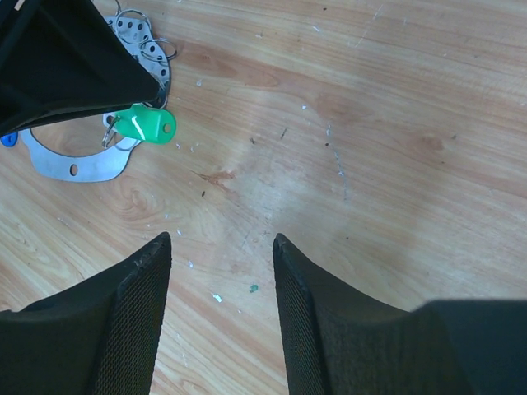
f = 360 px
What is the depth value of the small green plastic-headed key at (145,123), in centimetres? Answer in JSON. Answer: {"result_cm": 22.9}
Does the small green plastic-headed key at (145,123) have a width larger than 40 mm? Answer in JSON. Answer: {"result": false}
